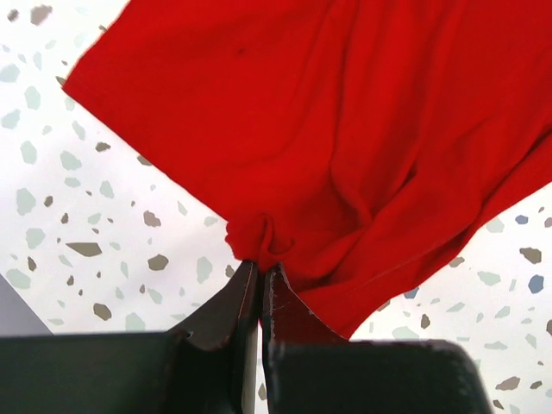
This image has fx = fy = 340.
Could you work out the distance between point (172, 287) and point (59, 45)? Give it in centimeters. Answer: 21.8
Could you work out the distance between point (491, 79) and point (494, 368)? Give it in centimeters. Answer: 24.0
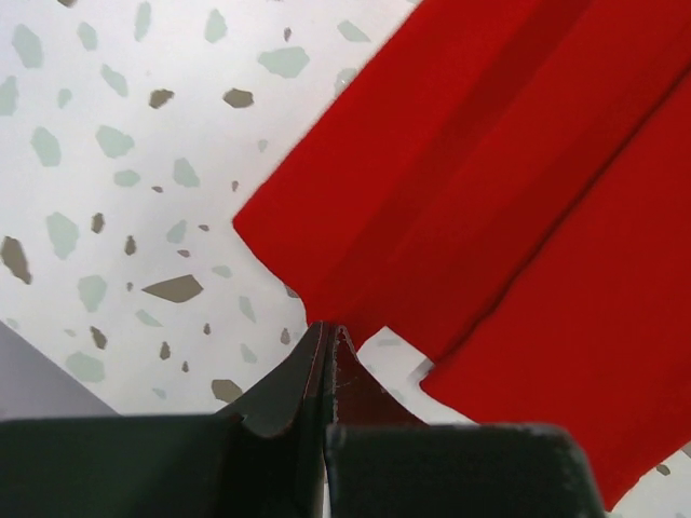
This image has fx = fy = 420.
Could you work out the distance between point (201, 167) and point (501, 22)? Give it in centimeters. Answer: 14.3
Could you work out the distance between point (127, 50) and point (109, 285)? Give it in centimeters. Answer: 11.6
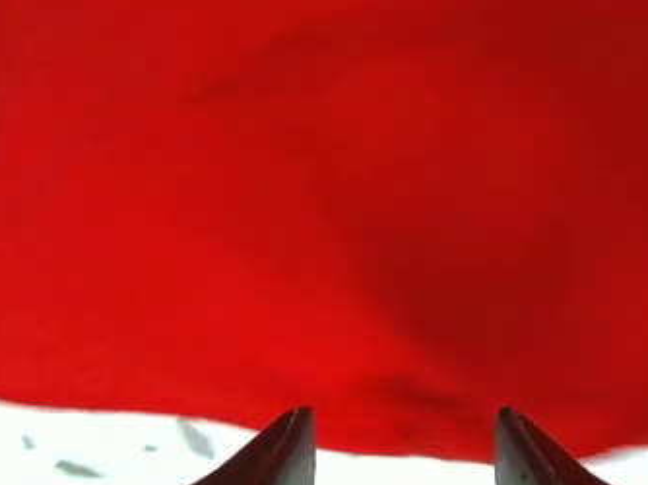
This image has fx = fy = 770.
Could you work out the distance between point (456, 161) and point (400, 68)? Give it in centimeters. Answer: 2.2
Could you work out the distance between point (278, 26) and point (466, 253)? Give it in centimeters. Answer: 6.0
